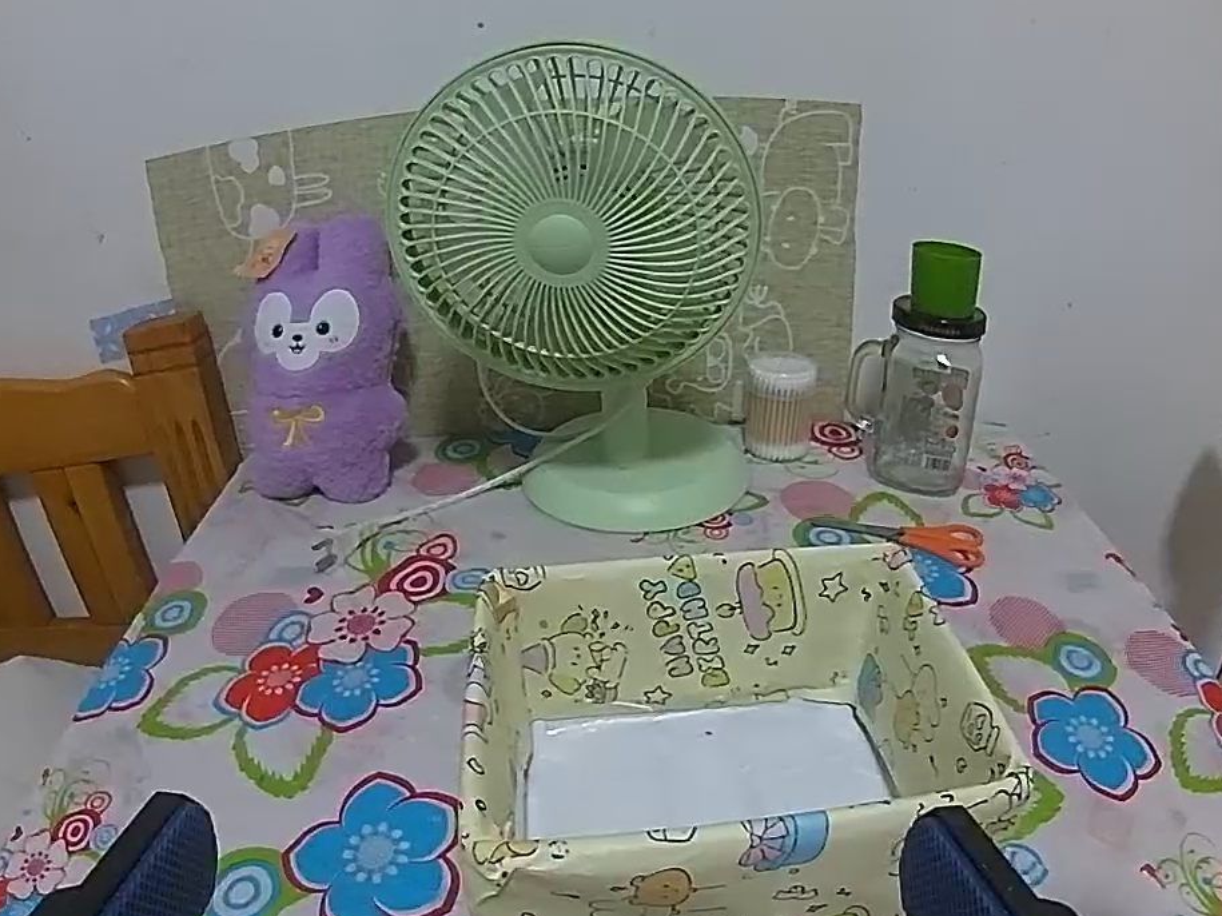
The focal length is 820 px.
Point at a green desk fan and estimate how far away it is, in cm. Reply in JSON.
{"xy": [572, 207], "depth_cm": 41.1}
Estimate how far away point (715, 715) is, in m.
0.40
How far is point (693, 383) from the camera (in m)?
0.70
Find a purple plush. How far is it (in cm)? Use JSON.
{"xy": [319, 321], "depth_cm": 58.9}
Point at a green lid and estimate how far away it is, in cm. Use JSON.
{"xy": [943, 267], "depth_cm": 49.9}
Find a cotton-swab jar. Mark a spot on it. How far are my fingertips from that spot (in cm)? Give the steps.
Where the fingertips would meet: pixel (552, 779), depth ≈ 13.1 cm
Cotton-swab jar: pixel (780, 381), depth ≈ 61.4 cm
Ahead = object depth - fingertip depth = 61.4 - 13.1 = 48.3 cm
Right of the fingertips ≈ 17.7 cm
Down from the fingertips ≈ -17.9 cm
Total distance = sqrt(ahead^2 + right^2 + down^2) = sqrt(48.3^2 + 17.7^2 + (-17.9)^2) = 54.5 cm
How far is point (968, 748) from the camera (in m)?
0.28
